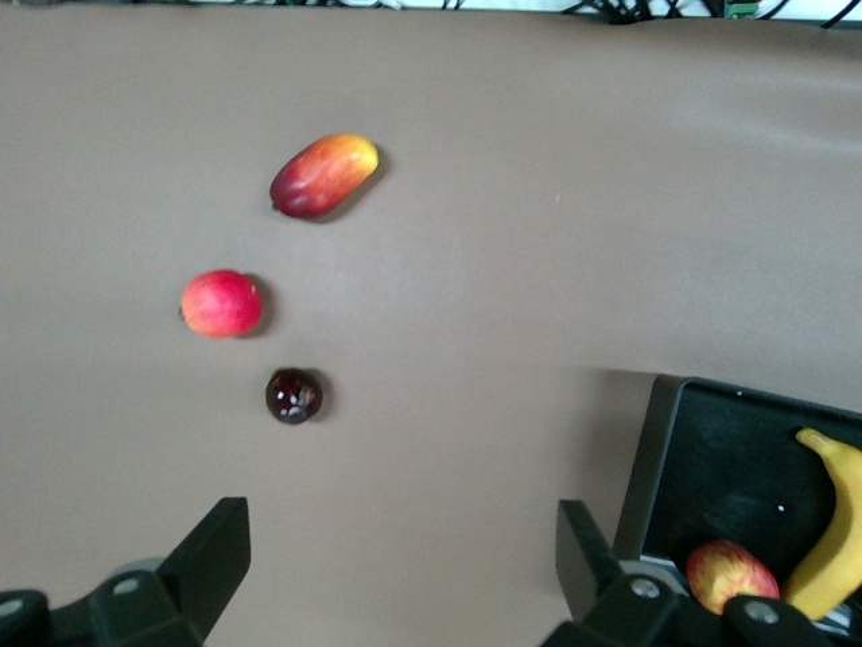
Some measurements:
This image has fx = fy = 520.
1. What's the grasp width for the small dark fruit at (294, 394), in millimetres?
58 mm
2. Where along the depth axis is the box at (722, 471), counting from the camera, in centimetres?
53.6 cm
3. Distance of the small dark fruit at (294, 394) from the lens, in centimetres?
54.5 cm
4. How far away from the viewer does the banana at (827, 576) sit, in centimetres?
48.6 cm
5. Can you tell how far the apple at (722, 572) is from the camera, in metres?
0.480 m
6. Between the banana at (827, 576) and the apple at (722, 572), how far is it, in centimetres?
10.2 cm
